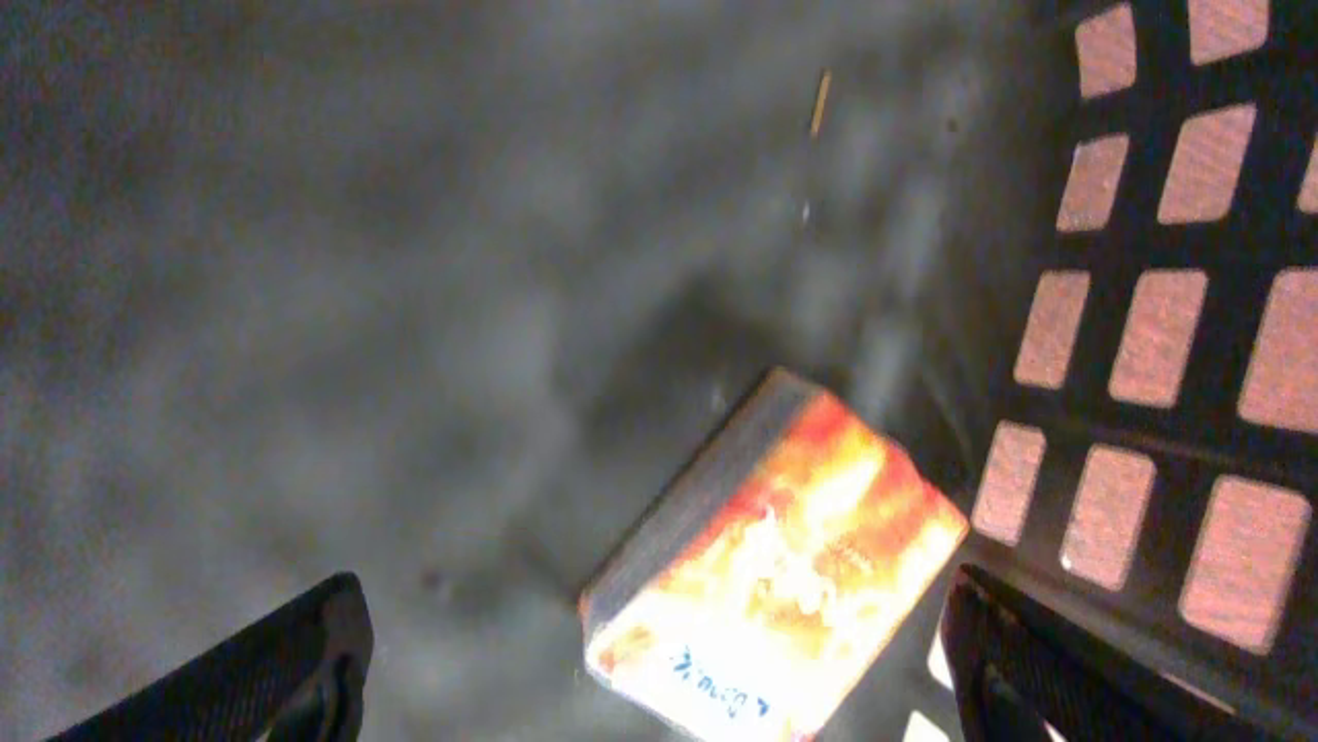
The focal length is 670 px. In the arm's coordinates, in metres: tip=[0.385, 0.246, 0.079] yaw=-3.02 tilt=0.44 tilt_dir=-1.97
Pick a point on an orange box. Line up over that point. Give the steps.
Orange box: pixel (793, 557)
Where the gripper would land: (600, 503)
Gap right in the image: about 0.037 m
Gap up in the image: about -0.008 m
Image right, in the arm's axes = (cos(yaw), sin(yaw)) = (cos(-3.02), sin(-3.02)) = (-0.993, -0.121)
Image up, in the arm's axes = (-sin(yaw), cos(yaw)) = (0.121, -0.993)
Move = gap right * image right + gap up * image up = 0.037 * (-0.993, -0.121) + (-0.008) * (0.121, -0.993) = (-0.038, 0.003) m
Goal = tip + move = (0.385, 0.246) + (-0.038, 0.003) = (0.347, 0.249) m
Distance to move = sqrt((-0.038)^2 + 0.003^2) = 0.038 m
Lined up to begin with (within 0.02 m)? 0.038 >= 0.02, so no
